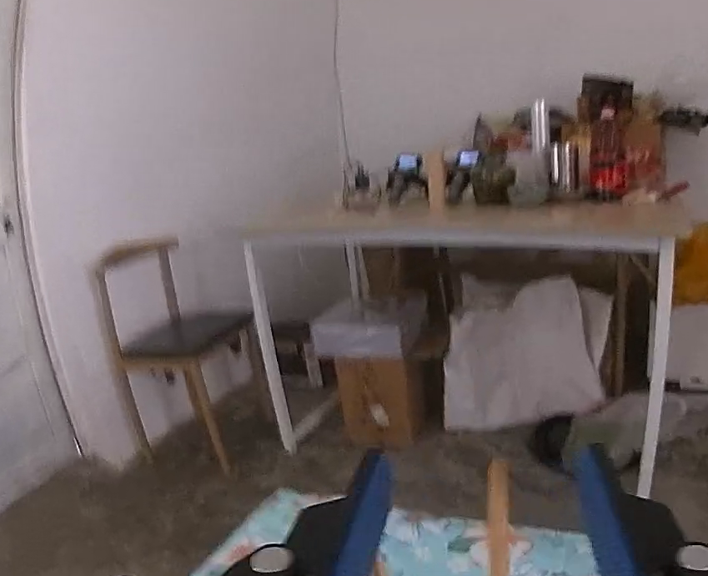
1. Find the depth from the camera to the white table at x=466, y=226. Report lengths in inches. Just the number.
41.7
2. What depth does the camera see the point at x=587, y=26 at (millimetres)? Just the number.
1721
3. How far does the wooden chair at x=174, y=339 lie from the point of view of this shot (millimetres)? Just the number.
1558
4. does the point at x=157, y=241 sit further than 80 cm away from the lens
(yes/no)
Yes
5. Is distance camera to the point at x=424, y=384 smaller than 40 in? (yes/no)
No
